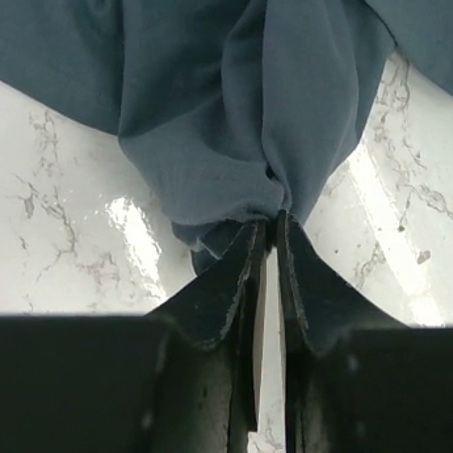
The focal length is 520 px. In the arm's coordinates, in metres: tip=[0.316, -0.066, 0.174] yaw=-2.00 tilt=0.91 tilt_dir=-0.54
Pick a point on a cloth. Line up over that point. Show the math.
Cloth: pixel (205, 1)
Going straight down, the gripper lands at: (235, 198)
Error right in the picture ≈ -0.018 m
Error up in the picture ≈ 0.112 m
Picture right, in the arm's axes = (cos(yaw), sin(yaw)) = (cos(-2.00), sin(-2.00)) = (-0.416, -0.909)
Picture up, in the arm's axes = (-sin(yaw), cos(yaw)) = (0.909, -0.416)
Move = error right · picture right + error up · picture up = -0.018 · (-0.416, -0.909) + 0.112 · (0.909, -0.416) = (0.109, -0.030) m
Target = tip + move = (0.316, -0.066) + (0.109, -0.030) = (0.425, -0.096) m
Length of the move = √(0.109² + (-0.030)²) = 0.113 m
Lined up before the move (within 0.02 m)? 0.113 ≥ 0.02, so no
